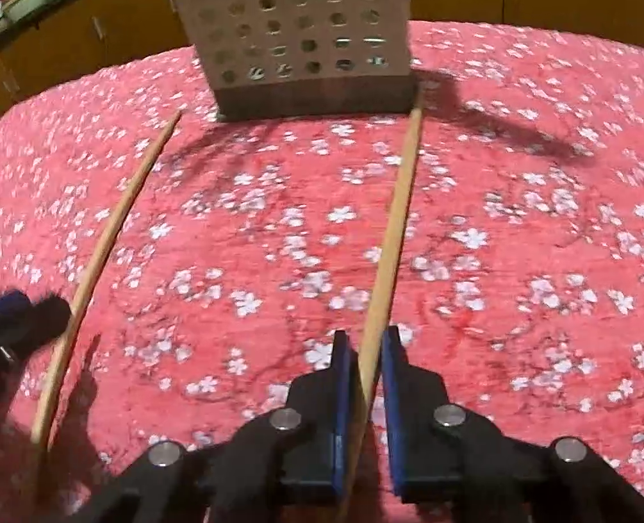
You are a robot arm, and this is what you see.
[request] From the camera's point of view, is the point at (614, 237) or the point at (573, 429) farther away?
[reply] the point at (614, 237)
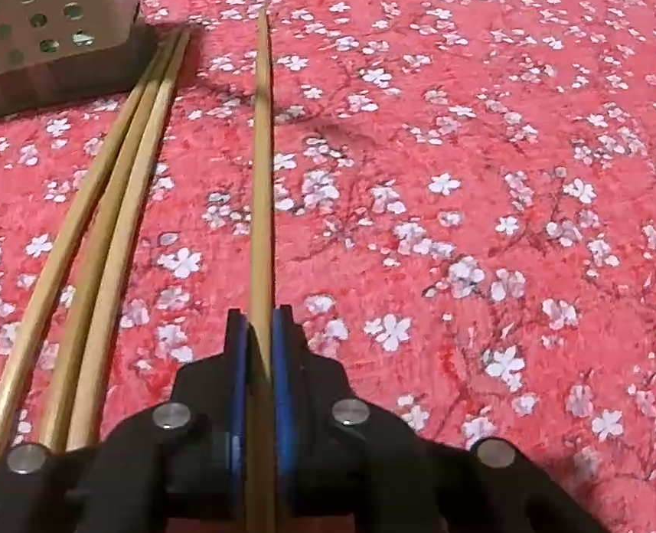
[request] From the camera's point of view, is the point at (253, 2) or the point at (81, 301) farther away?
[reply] the point at (253, 2)
